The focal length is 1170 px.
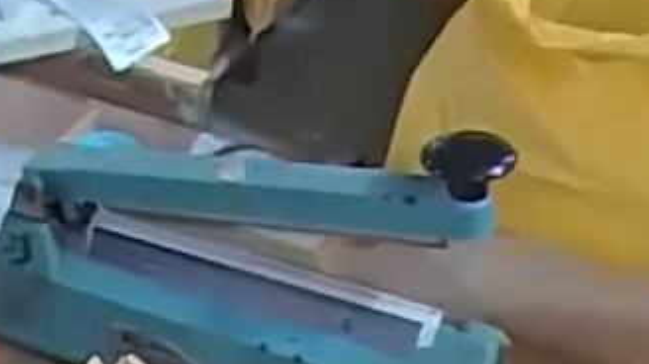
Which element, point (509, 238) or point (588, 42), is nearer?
point (588, 42)

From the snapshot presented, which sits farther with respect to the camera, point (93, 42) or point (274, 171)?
point (93, 42)

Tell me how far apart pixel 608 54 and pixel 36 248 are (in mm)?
329

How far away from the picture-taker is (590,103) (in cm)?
62.9

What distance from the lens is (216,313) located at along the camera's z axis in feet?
2.101

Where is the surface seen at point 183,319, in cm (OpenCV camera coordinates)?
(-7.9, 7.7, 64.5)

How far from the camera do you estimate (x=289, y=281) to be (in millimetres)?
643

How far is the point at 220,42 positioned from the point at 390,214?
1.066 meters

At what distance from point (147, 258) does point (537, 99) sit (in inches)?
9.21

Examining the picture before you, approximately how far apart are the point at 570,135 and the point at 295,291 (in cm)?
17.4

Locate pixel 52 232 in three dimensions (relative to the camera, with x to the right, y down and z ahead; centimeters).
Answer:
(-15.6, 2.9, 66.0)

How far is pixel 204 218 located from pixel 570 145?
0.676ft

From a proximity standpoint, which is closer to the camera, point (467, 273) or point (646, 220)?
point (646, 220)

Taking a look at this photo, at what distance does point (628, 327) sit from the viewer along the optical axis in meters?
0.720

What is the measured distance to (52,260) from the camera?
663 millimetres

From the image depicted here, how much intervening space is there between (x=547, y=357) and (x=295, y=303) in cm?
18.5

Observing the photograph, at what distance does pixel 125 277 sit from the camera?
64.6 centimetres

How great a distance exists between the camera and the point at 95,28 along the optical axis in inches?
31.04

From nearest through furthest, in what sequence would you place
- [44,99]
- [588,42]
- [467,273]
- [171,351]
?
[588,42], [171,351], [467,273], [44,99]

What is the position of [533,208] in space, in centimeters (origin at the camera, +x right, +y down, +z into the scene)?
(12.0, 1.6, 69.0)

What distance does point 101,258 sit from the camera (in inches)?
26.06

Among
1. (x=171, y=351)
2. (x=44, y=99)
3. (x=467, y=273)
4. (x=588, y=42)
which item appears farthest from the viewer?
(x=44, y=99)

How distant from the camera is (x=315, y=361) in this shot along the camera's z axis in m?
0.632
